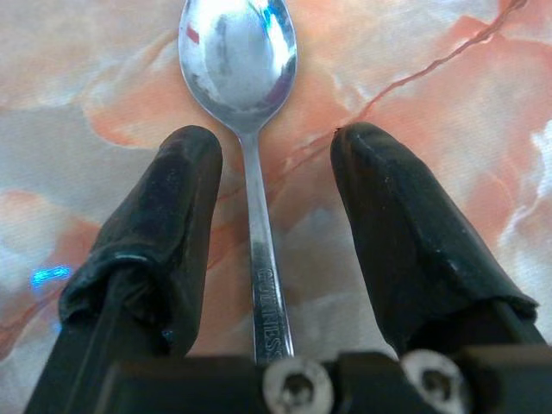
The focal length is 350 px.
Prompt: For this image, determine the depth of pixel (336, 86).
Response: Close to 13.2 centimeters.

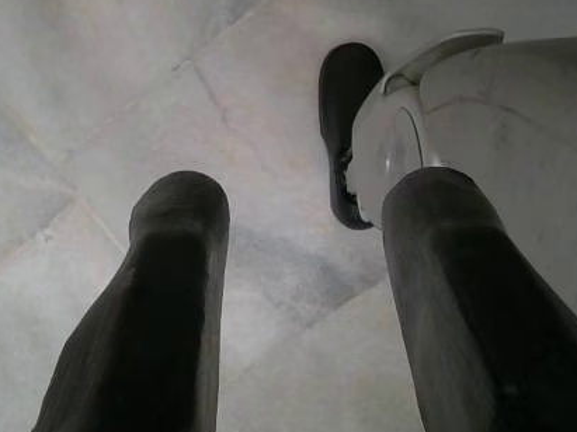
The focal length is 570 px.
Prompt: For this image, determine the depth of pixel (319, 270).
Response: Close to 62.7 centimeters.

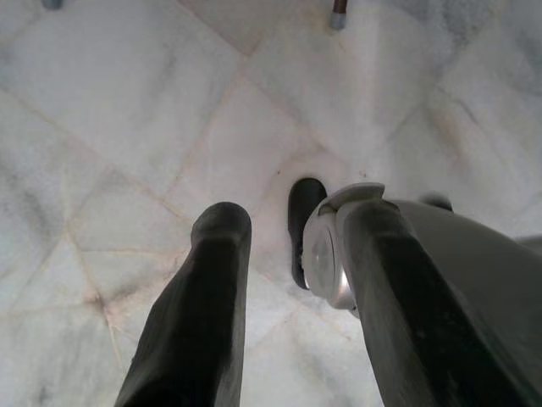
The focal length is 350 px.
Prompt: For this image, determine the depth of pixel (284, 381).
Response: Close to 61.0 centimeters.

